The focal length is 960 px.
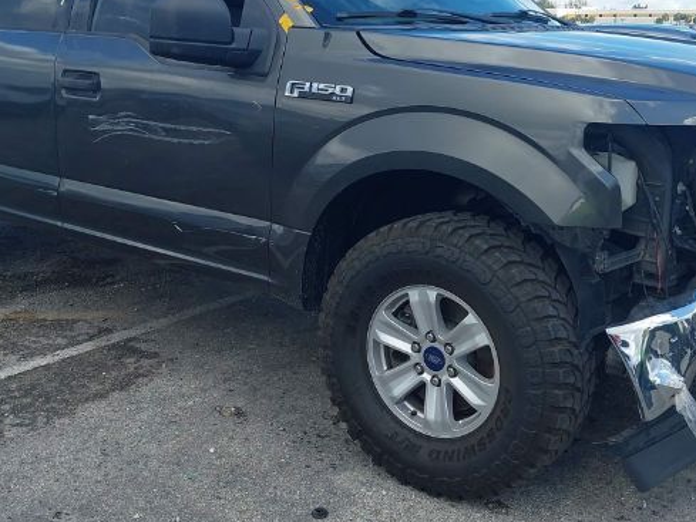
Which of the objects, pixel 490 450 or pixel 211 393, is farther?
pixel 211 393

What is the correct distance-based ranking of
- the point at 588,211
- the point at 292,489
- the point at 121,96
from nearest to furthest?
the point at 588,211 < the point at 292,489 < the point at 121,96

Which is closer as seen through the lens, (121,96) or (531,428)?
(531,428)

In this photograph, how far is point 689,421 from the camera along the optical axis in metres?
2.78

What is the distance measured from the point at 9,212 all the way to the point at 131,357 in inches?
39.3

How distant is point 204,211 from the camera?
12.4ft

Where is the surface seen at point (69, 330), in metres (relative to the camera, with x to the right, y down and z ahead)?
(-1.37, 0.34, 4.76)

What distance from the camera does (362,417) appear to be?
3.33 meters

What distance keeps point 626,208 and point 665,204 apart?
4.6 inches

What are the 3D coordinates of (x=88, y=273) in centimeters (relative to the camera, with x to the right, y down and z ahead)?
(-154, 7, 572)

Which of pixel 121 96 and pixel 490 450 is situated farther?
pixel 121 96

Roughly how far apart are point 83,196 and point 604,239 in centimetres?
238

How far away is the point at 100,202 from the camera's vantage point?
4.16 meters

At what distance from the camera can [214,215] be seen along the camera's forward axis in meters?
3.74

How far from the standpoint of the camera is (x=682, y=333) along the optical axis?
2758 millimetres

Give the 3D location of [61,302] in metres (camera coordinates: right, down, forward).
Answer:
(-1.54, 0.22, 5.20)

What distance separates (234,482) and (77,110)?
1.81 m

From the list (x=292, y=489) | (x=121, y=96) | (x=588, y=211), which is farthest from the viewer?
(x=121, y=96)

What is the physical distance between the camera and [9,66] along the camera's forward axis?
14.6ft

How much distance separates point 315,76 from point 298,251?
2.10 ft

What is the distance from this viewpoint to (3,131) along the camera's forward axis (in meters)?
4.55

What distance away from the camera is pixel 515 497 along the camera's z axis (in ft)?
10.7

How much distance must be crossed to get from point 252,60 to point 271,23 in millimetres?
161
